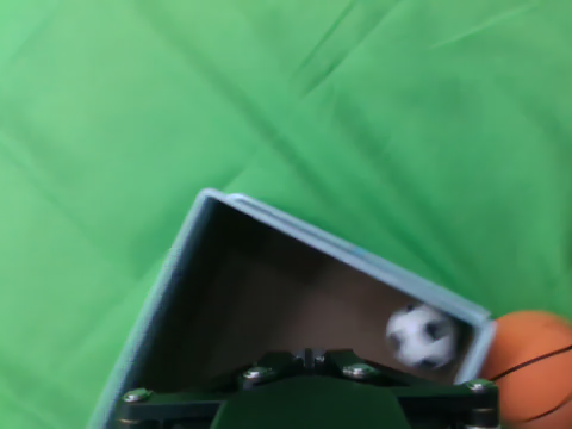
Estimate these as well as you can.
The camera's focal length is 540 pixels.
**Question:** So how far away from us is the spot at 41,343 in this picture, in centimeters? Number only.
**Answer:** 35.9

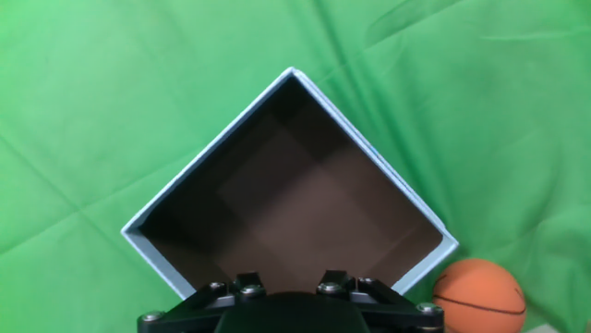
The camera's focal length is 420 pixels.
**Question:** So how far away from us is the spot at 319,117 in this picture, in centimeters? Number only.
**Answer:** 31.9

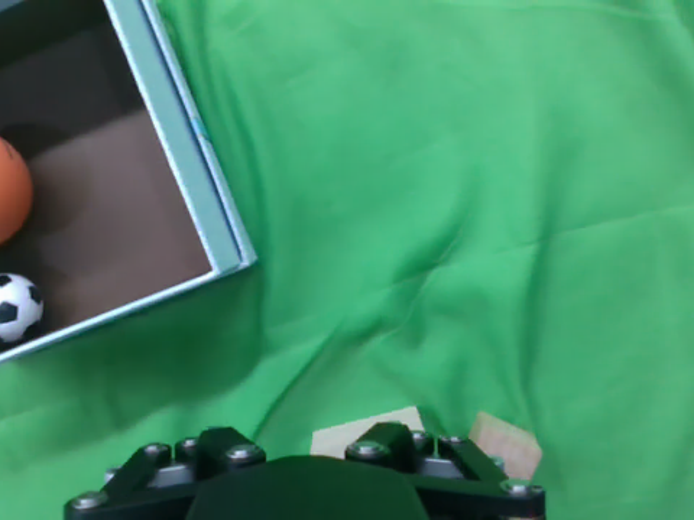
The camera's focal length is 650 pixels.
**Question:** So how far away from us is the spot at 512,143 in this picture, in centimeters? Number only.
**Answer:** 34.8

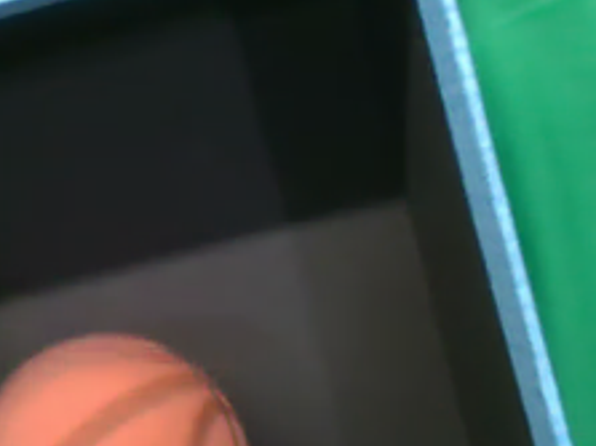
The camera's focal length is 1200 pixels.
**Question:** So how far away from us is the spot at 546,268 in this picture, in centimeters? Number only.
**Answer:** 30.5

